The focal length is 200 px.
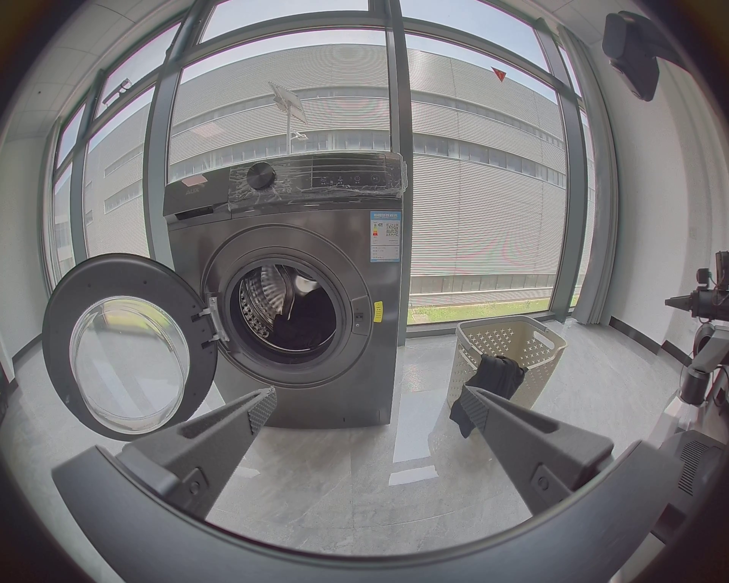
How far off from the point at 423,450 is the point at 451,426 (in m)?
0.151

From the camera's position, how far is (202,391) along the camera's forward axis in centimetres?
40.0

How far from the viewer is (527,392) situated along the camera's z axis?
1.635 feet

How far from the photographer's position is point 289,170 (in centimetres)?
35.1

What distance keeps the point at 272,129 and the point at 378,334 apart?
1.155m

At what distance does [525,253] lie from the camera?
3.736 feet

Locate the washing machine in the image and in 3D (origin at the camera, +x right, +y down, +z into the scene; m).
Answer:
[305, 227], at (-0.122, -0.136, 0.394)

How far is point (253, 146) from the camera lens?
0.832m

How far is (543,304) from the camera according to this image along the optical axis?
132.6 cm

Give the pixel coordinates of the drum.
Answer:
(292, 307)

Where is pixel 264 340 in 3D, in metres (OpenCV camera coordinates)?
(-0.308, 0.152, 0.566)

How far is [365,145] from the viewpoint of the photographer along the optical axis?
34.44 inches

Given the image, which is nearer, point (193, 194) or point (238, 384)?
point (193, 194)

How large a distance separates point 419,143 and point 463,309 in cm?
104.7

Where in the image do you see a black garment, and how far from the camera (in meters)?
(489,380), 0.441 meters

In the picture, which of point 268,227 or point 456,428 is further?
point 456,428

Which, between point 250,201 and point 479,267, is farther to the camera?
point 479,267

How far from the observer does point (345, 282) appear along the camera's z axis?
44.9 centimetres

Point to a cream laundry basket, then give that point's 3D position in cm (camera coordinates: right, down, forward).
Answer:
(530, 346), at (68.5, 22.4, 64.2)

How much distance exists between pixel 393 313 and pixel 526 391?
0.539 meters

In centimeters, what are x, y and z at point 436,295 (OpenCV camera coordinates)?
(45.5, 2.3, 118.4)
